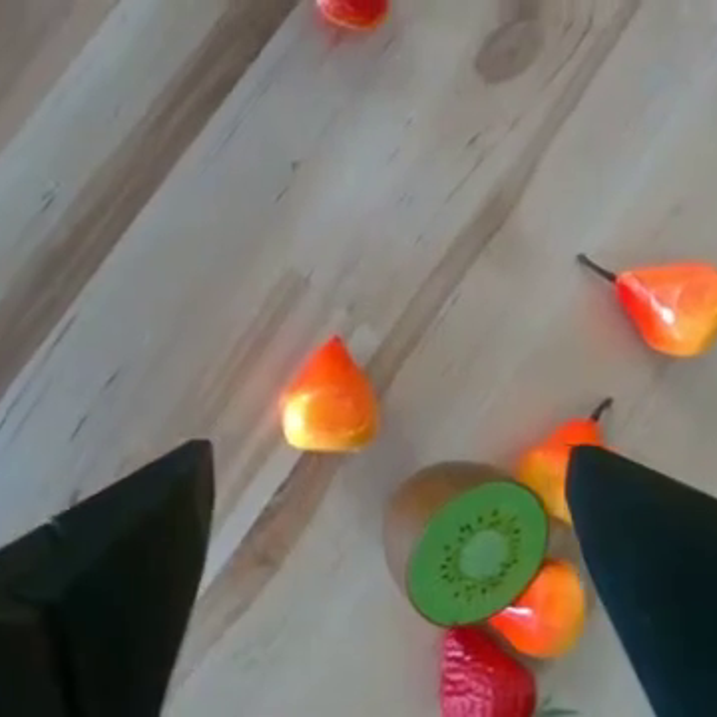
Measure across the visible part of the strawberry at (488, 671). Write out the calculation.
Physical span ≈ 2.8 cm
Opposite edges: (441, 671), (530, 671)
Span in pixels = 530 - 441 = 89 px
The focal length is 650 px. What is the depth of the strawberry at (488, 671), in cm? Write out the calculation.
Depth = focal length * physical span / span in pixels = 650 * 2.8 / 89 = 20.4 cm
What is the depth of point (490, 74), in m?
0.22
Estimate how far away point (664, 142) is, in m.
0.23
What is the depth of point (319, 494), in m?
0.21
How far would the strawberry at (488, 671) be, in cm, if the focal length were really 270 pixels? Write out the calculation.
Depth = focal length * physical span / span in pixels = 270 * 2.8 / 89 = 8.5 cm
